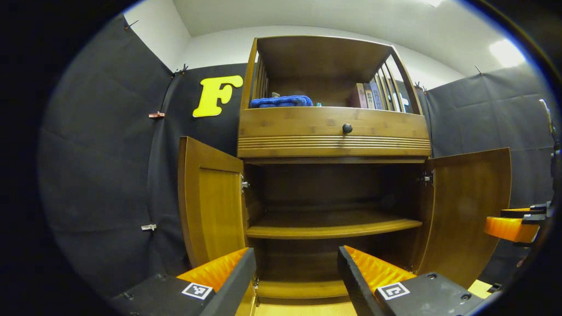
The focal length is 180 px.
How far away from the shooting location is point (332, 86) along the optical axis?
86.2cm

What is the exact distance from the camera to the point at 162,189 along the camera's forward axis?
820mm

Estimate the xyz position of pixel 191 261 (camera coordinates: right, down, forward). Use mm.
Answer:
(-111, 136, 153)

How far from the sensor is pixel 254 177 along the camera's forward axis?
58.4 centimetres

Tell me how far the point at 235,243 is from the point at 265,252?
0.443 metres

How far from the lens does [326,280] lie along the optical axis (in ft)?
1.636

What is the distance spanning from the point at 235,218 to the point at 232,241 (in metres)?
0.063

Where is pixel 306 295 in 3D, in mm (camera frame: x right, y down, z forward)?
(73, 526, 410)

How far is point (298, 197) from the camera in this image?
2.456ft

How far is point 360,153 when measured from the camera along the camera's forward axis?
16.01 inches

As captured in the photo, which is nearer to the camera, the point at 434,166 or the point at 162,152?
the point at 434,166

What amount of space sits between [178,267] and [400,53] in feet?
8.737

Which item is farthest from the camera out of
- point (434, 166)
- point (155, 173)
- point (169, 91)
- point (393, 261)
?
point (169, 91)

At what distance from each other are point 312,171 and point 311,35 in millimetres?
670

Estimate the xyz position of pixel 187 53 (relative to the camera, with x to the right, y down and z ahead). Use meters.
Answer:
(-0.810, -1.006, 1.058)

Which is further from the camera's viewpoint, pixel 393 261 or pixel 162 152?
pixel 162 152

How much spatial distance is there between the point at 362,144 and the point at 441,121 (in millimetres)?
1164

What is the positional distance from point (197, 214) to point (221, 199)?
0.095m

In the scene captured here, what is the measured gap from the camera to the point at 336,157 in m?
0.423

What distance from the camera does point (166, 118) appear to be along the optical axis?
0.886m

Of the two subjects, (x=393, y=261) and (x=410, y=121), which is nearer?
(x=410, y=121)

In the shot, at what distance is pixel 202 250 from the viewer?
17.6cm

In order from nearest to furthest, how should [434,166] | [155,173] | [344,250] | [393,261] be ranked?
1. [344,250]
2. [434,166]
3. [393,261]
4. [155,173]
